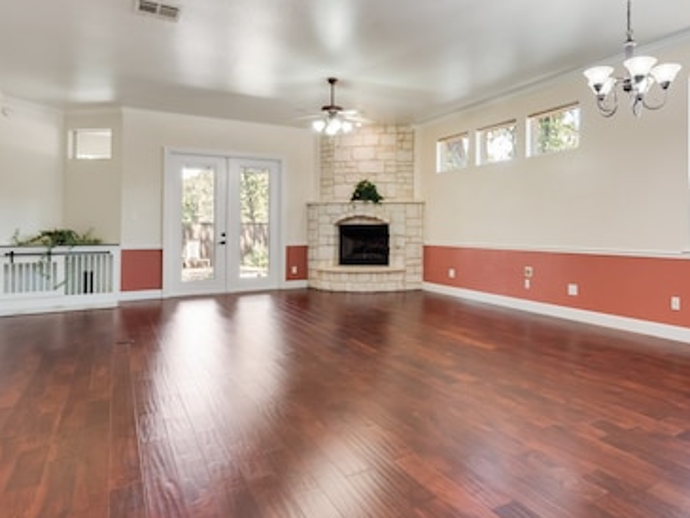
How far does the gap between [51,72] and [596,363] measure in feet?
21.9

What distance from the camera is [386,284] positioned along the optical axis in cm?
847

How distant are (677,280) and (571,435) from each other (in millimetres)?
2757

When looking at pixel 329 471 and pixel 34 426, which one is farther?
pixel 34 426

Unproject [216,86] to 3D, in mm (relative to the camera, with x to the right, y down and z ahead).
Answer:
(-1553, -2233, 6483)

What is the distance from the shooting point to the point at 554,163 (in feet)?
18.4

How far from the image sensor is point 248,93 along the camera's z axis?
677cm

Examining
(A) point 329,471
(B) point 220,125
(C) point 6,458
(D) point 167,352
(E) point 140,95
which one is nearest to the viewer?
(A) point 329,471

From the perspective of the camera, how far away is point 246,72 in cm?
585

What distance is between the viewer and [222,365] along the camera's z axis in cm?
424

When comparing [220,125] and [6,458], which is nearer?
[6,458]

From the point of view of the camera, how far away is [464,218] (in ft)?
24.5

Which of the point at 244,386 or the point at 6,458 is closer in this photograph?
the point at 6,458

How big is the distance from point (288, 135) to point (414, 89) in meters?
3.21

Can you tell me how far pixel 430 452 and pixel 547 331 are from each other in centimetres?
303

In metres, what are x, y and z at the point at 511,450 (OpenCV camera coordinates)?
(0.86, 0.97, 2.40)

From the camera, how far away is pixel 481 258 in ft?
23.2

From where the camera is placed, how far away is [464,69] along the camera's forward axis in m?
5.31

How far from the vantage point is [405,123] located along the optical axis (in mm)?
8485

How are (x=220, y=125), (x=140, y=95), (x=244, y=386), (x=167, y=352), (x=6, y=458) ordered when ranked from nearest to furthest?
(x=6, y=458)
(x=244, y=386)
(x=167, y=352)
(x=140, y=95)
(x=220, y=125)

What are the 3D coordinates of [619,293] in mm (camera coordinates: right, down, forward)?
(3007, 386, 4833)

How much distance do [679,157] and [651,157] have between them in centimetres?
30

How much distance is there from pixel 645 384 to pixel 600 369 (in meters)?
0.42
